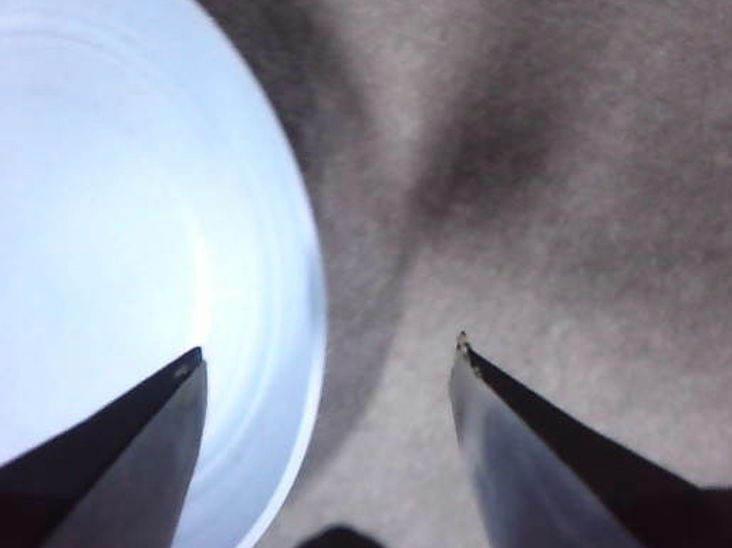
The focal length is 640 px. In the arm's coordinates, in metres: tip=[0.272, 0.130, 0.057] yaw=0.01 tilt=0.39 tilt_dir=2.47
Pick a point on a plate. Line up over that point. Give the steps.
Plate: at (88, 213)
Where the gripper would land: (389, 330)
Offset right in the image: about -0.092 m
Offset up in the image: about 0.028 m
Image right, in the arm's axes = (cos(yaw), sin(yaw)) = (cos(0.01), sin(0.01)) = (1.000, 0.010)
Image up, in the arm's axes = (-sin(yaw), cos(yaw)) = (-0.010, 1.000)
Move = offset right * image right + offset up * image up = -0.092 * (1.000, 0.010) + 0.028 * (-0.010, 1.000) = (-0.092, 0.027) m
New position = tip + move = (0.272, 0.130) + (-0.092, 0.027) = (0.180, 0.157) m
Distance to move = sqrt((-0.092)^2 + 0.027^2) = 0.096 m
Lined up already (within 0.02 m)? 0.096 >= 0.02, so no
